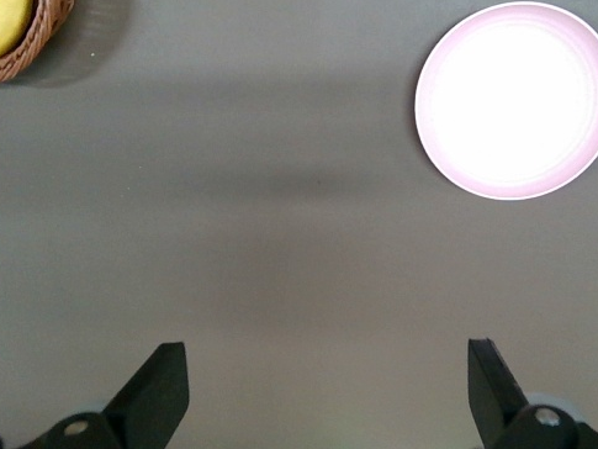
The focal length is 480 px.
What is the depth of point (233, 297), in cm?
59.5
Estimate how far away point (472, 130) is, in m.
0.494
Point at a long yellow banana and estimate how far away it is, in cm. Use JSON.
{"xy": [1, 21], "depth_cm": 46.4}
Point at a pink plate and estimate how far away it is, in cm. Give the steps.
Pixel: (519, 86)
Edge pixels: (517, 3), (517, 199)
Apparent size = 199 − 3 = 196 px
Physical size ≈ 19.7 cm
Depth = focal length × physical size ÷ apparent size = 480 × 19.7 ÷ 196 = 48.2 cm
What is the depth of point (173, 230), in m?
0.577
